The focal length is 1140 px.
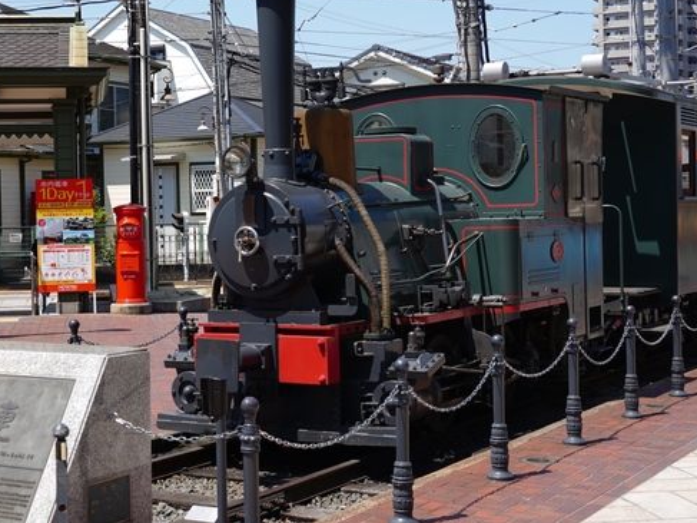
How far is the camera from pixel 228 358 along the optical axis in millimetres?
8283

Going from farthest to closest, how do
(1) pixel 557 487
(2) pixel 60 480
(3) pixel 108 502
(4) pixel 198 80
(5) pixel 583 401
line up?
1. (4) pixel 198 80
2. (5) pixel 583 401
3. (1) pixel 557 487
4. (3) pixel 108 502
5. (2) pixel 60 480

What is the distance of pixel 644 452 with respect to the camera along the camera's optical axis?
9.20 metres

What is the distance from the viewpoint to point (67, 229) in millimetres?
19417

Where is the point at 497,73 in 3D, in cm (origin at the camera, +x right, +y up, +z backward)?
(164, 208, -1275)

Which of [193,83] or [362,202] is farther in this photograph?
[193,83]

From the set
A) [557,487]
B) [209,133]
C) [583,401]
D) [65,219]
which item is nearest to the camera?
[557,487]

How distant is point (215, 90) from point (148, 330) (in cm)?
829

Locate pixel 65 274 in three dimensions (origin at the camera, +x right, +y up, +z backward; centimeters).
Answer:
(-492, -22, -1961)

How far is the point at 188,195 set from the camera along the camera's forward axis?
32.6 m

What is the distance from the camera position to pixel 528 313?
35.7 ft

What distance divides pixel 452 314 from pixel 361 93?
3099 millimetres

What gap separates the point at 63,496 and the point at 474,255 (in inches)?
224

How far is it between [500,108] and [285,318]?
3148 mm

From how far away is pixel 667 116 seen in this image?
13.8m

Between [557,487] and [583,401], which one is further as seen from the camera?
[583,401]

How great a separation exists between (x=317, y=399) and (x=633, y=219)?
269 inches

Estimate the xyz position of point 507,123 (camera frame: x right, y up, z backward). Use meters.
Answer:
(1.42, 1.23, -10.35)

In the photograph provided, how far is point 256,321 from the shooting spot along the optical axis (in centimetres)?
871

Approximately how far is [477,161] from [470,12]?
1039cm

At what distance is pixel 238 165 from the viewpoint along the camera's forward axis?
841 centimetres

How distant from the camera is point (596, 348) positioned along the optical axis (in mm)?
12700

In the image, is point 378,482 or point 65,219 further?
point 65,219
